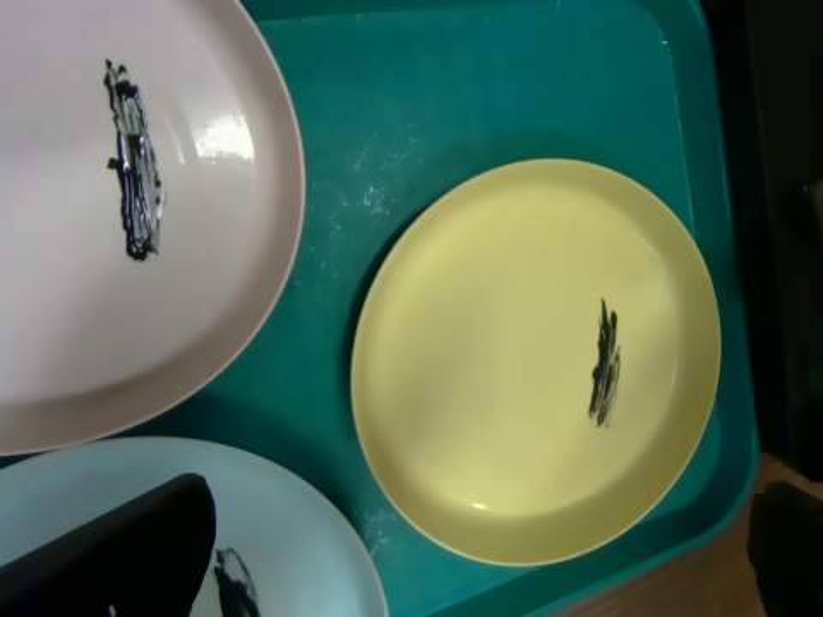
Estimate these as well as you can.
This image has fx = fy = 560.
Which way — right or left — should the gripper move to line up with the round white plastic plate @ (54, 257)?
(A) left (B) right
A
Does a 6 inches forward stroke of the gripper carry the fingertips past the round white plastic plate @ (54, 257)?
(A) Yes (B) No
A
